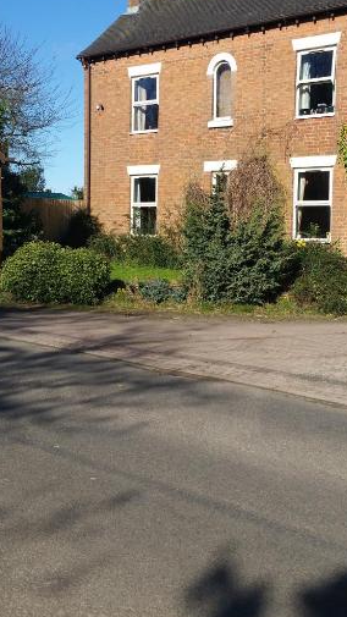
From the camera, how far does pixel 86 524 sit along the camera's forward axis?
184 inches

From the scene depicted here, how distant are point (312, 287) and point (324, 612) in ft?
42.4

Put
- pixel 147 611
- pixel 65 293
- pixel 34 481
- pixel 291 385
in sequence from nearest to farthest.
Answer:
1. pixel 147 611
2. pixel 34 481
3. pixel 291 385
4. pixel 65 293

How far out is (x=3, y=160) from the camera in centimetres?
1790

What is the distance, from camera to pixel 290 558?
4.25m

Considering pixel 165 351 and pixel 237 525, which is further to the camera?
pixel 165 351

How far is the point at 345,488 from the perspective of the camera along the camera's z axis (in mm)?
5408

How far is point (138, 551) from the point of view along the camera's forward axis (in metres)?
4.32

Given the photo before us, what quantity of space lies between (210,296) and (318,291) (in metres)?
2.23

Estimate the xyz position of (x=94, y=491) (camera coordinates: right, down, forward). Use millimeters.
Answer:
(-511, 1188, 5243)

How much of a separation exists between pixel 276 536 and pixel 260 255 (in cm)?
1167

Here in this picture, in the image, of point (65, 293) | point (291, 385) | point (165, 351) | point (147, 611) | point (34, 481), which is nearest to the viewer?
point (147, 611)

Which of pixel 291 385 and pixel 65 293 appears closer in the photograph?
pixel 291 385

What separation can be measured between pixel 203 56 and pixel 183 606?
61.6 feet

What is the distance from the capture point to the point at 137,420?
23.3 feet

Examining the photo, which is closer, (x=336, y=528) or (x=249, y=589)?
(x=249, y=589)

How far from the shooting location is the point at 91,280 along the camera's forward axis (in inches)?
632

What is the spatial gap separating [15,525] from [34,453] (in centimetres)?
142

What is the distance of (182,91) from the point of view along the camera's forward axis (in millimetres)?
21182

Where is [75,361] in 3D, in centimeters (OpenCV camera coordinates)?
(-126, 67, 1026)

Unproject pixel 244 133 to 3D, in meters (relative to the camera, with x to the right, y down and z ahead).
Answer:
(1.84, -4.49, 20.02)

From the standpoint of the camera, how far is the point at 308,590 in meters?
3.90

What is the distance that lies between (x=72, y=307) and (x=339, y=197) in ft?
22.3
